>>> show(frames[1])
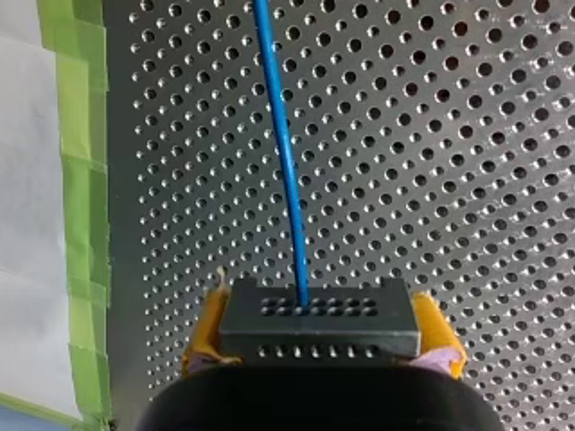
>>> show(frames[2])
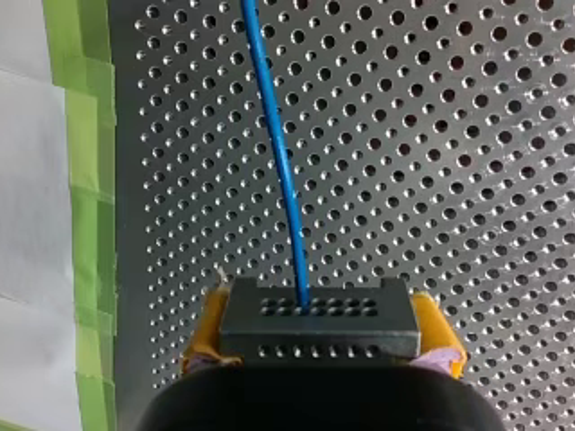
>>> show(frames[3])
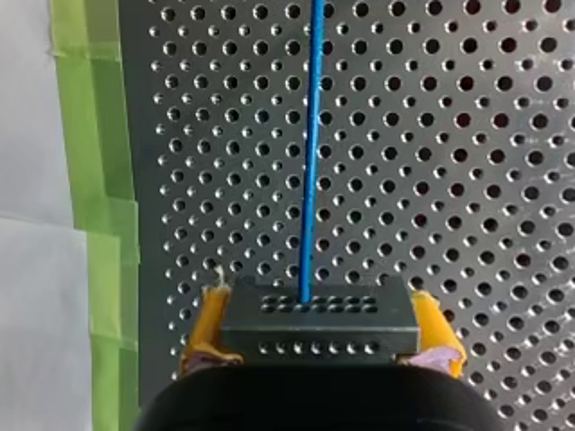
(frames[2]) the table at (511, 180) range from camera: 35.3 centimetres
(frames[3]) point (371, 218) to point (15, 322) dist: 30.4 centimetres
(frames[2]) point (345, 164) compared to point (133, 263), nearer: point (345, 164)
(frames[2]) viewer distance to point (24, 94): 43.1 centimetres
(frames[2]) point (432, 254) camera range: 39.3 centimetres
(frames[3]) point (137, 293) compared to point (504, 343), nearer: point (504, 343)
